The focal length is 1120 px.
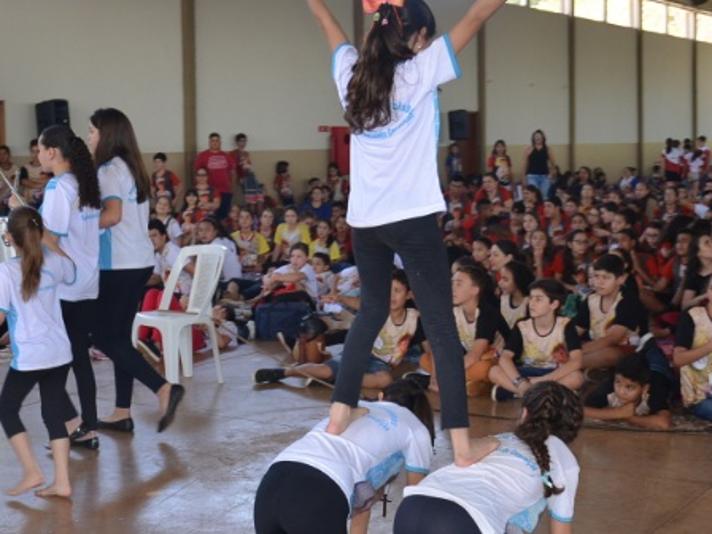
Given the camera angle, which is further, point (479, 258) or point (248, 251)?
point (248, 251)

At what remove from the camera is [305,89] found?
1649 centimetres

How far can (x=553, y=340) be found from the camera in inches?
249

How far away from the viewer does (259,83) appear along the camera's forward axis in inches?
613

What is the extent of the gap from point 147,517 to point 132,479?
531mm

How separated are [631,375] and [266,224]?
5.54 m

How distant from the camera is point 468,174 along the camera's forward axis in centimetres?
1997

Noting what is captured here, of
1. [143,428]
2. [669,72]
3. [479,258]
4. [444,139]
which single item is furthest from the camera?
[669,72]

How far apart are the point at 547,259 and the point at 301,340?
2.86 m

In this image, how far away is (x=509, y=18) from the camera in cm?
2100

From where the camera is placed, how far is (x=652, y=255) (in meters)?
9.12

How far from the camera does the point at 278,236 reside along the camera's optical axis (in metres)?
10.7

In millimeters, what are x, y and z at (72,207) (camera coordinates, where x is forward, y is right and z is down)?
(4892, -1264, -265)

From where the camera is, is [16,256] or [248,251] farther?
[248,251]

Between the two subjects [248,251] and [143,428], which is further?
[248,251]

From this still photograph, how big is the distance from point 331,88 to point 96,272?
39.9ft

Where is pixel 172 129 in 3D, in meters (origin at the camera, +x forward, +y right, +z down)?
(14.15, -2.36, -1.77)

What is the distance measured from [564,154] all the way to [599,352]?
56.7ft

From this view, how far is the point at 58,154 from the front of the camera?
485 cm

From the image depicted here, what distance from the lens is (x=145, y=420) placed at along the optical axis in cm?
586

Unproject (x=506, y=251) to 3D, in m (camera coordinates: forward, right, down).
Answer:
(7.92, 1.05, -0.11)

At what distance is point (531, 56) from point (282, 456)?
19688mm

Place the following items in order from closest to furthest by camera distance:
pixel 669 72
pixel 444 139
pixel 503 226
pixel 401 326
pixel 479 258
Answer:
pixel 401 326, pixel 479 258, pixel 503 226, pixel 444 139, pixel 669 72
